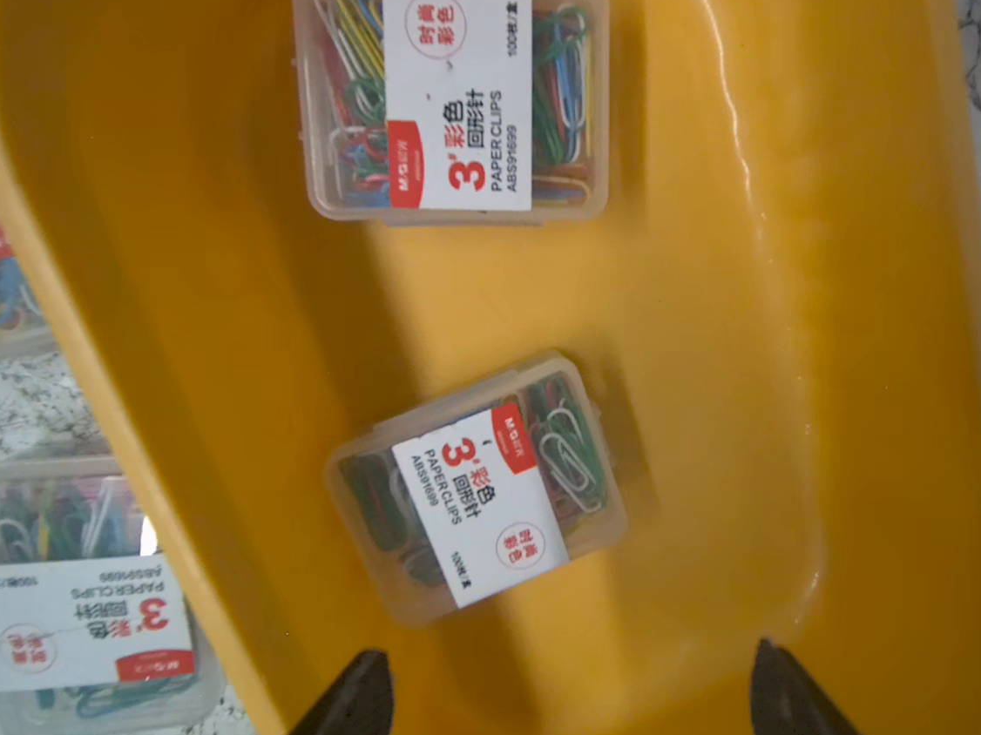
- Let's figure out how wide the box seen at (436, 573) is. Report lengths in centimetres.
= 6.9
